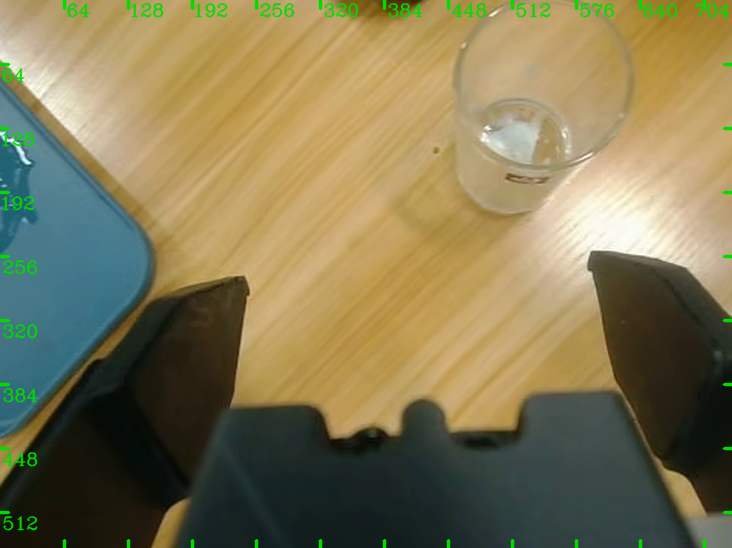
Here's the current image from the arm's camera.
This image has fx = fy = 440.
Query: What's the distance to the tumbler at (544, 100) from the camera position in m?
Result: 0.241 metres
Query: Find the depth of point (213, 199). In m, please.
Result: 0.289 metres
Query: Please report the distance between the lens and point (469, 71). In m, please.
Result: 0.196 metres
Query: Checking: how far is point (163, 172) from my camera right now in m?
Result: 0.296 metres
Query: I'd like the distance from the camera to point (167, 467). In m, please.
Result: 0.085 metres
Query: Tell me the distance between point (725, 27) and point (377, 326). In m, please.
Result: 0.268 metres
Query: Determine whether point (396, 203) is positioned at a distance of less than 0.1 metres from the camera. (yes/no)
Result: no
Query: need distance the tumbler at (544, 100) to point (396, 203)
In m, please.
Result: 0.099 metres
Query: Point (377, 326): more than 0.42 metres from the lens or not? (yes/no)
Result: no
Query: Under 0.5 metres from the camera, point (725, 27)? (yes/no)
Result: yes
